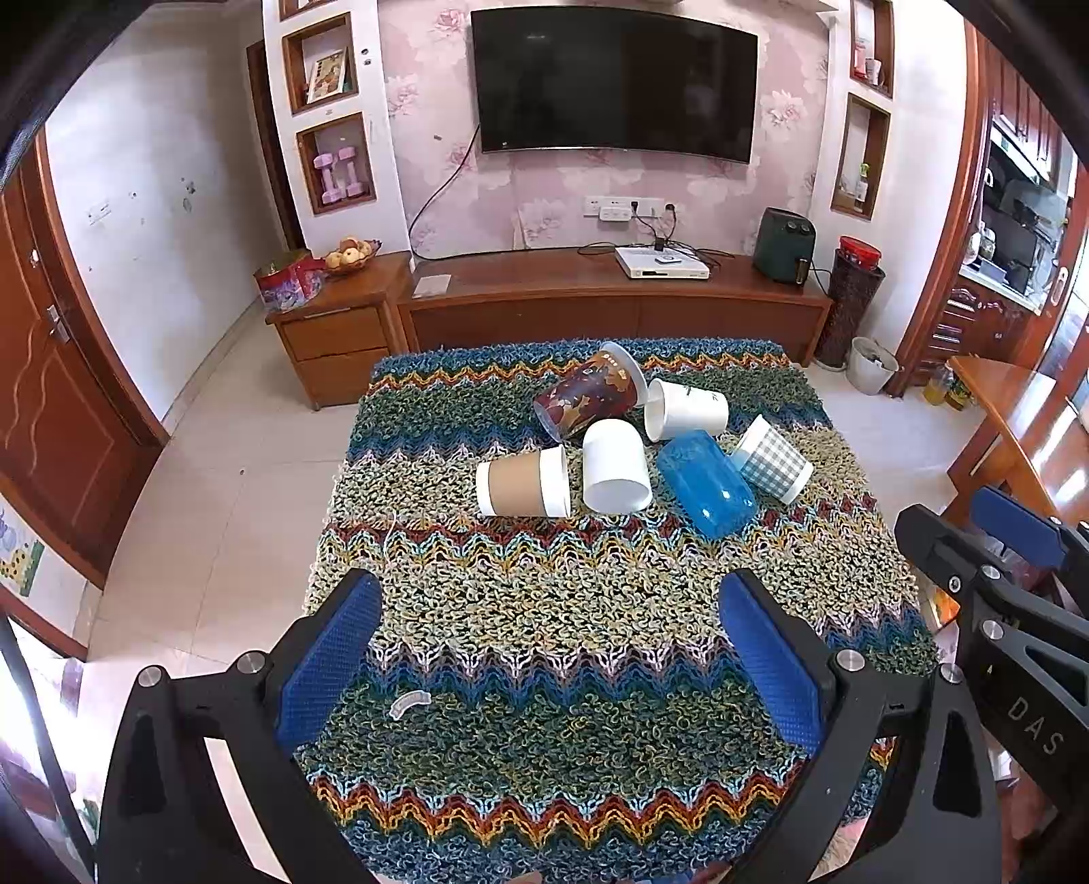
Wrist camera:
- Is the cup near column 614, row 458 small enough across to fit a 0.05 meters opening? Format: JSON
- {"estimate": false}
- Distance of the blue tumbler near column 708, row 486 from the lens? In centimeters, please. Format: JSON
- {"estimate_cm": 38.0}
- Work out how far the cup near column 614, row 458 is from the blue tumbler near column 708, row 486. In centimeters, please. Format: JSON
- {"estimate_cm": 9.6}
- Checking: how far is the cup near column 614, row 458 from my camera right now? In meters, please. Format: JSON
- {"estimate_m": 0.398}
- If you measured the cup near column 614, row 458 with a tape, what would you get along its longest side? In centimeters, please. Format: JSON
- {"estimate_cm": 9.8}
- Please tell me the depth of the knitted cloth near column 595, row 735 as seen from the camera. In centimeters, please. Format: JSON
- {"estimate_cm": 27.9}
